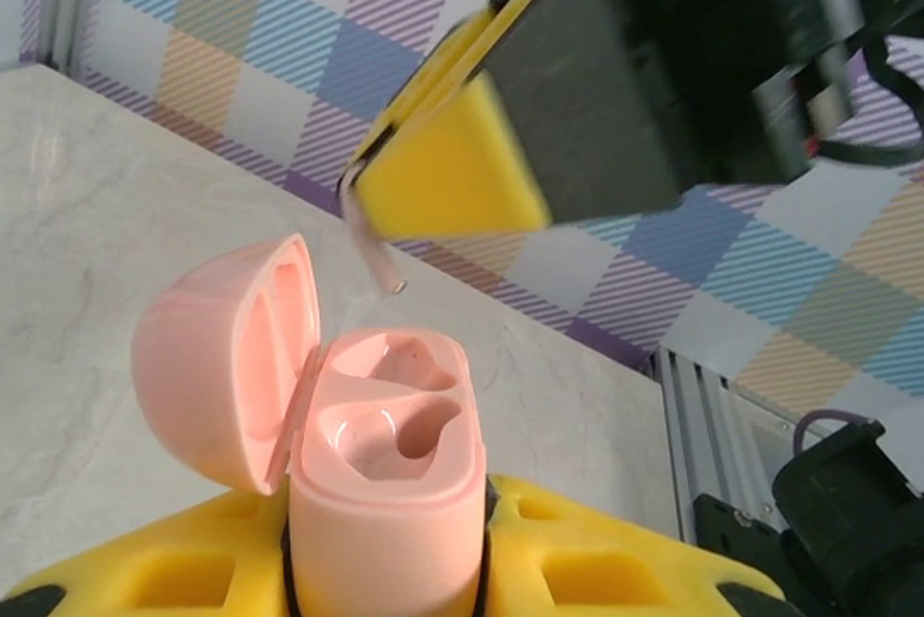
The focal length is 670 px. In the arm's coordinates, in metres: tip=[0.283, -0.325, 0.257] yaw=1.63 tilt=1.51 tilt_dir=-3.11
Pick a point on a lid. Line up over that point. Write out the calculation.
Lid: at (214, 363)
Going straight down, the gripper lands at: (388, 516)
Gap right in the picture ≈ -0.029 m
Gap up in the picture ≈ -0.013 m, after correcting for the viewing angle (in raw pixels, the point is above the landing spot)
Picture right, in the arm's axes = (cos(yaw), sin(yaw)) = (cos(1.63), sin(1.63)) = (-0.059, 0.998)
Picture up, in the arm's axes = (-sin(yaw), cos(yaw)) = (-0.998, -0.059)
Move = gap right × picture right + gap up × picture up = -0.029 × (-0.059, 0.998) + (-0.013) × (-0.998, -0.059) = (0.015, -0.028) m
Goal = tip + move = (0.283, -0.325) + (0.015, -0.028) = (0.298, -0.353) m
Distance to move = √(0.015² + (-0.028)²) = 0.032 m
Lined up to begin with (within 0.02 m)? 0.032 ≥ 0.02, so no
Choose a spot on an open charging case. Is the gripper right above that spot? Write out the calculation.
Open charging case: at (388, 448)
Going straight down, the gripper lands at: (388, 516)
Gap right in the picture ≈ -0.006 m
Gap up in the picture ≈ -0.007 m, after correcting for the viewing angle (in raw pixels, the point is above the landing spot)
Picture right, in the arm's axes = (cos(yaw), sin(yaw)) = (cos(1.63), sin(1.63)) = (-0.059, 0.998)
Picture up, in the arm's axes = (-sin(yaw), cos(yaw)) = (-0.998, -0.059)
Move = gap right × picture right + gap up × picture up = -0.006 × (-0.059, 0.998) + (-0.007) × (-0.998, -0.059) = (0.007, -0.006) m
Goal = tip + move = (0.283, -0.325) + (0.007, -0.006) = (0.290, -0.331) m
Distance to move = √(0.007² + (-0.006)²) = 0.009 m
Lined up (within 0.02 m)? 0.009 < 0.02, so yes
